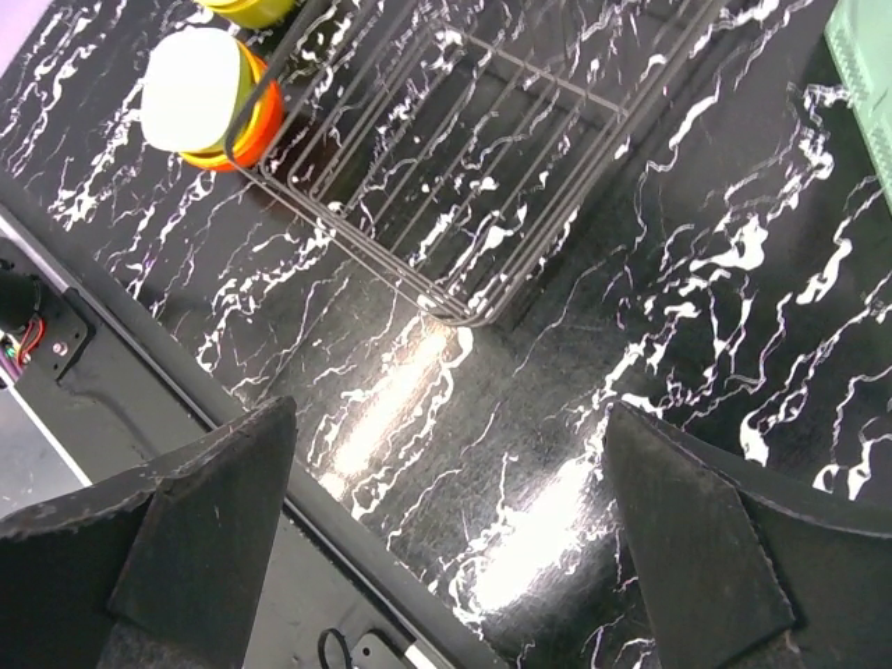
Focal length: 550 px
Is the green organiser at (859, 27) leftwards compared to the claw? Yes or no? no
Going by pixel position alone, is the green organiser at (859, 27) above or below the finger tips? The green organiser at (859, 27) appears above the finger tips in the image.
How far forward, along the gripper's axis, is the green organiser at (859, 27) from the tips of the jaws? It's 31.1 cm.
